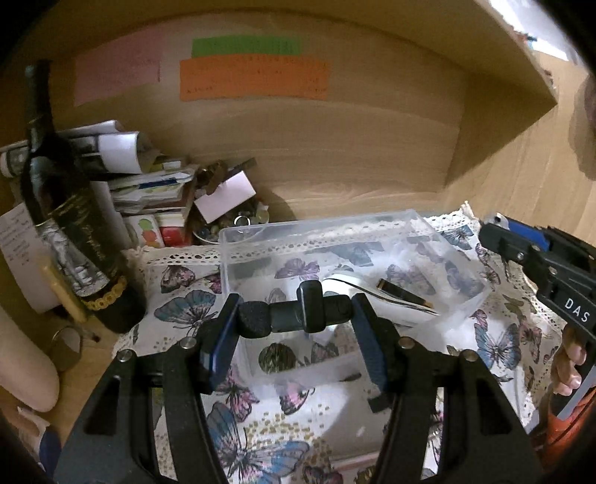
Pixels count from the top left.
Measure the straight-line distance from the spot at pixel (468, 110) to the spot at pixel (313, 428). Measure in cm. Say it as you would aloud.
fifty-eight centimetres
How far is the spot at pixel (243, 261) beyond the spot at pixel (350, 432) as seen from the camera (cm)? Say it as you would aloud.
fourteen centimetres
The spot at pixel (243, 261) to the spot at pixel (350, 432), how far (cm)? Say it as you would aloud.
twenty-three centimetres
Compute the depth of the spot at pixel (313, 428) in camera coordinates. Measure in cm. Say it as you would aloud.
fourteen centimetres
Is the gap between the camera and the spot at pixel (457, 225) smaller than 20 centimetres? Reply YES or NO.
NO
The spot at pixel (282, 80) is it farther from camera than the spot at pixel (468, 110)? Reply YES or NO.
NO
